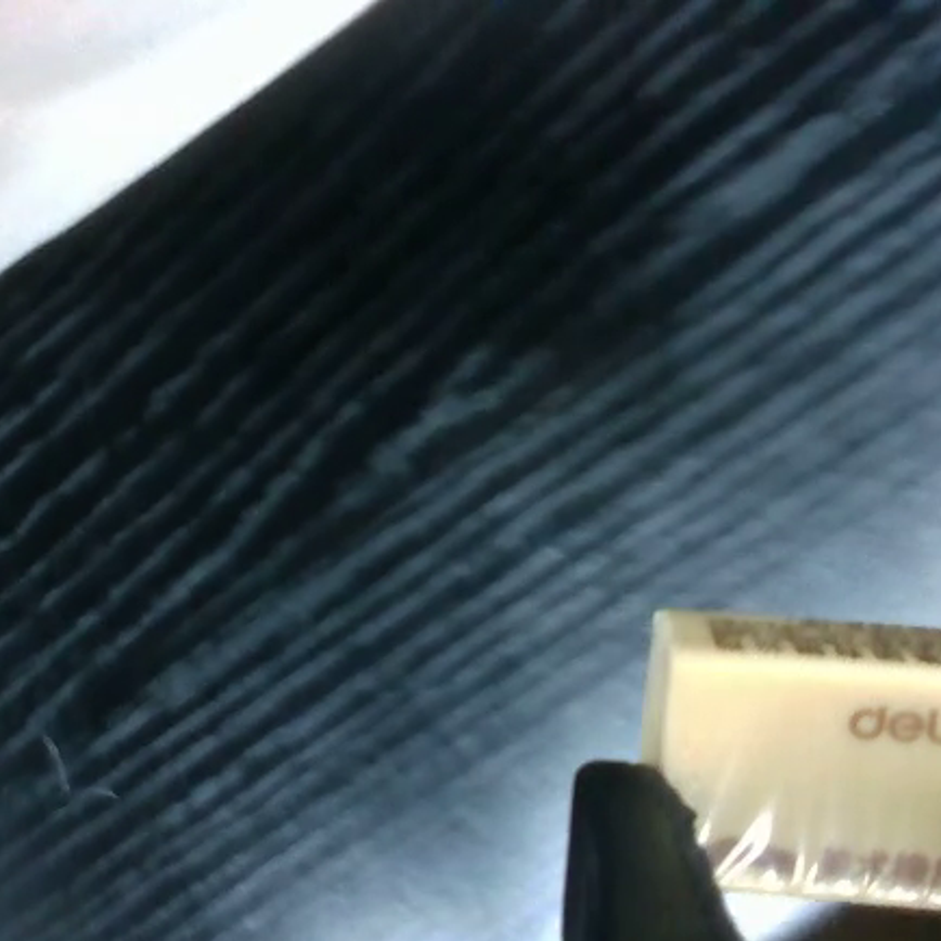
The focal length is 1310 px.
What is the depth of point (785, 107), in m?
0.144
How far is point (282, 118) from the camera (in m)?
0.148
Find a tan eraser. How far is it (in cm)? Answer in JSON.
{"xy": [842, 759], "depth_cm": 10.5}
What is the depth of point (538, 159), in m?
0.147
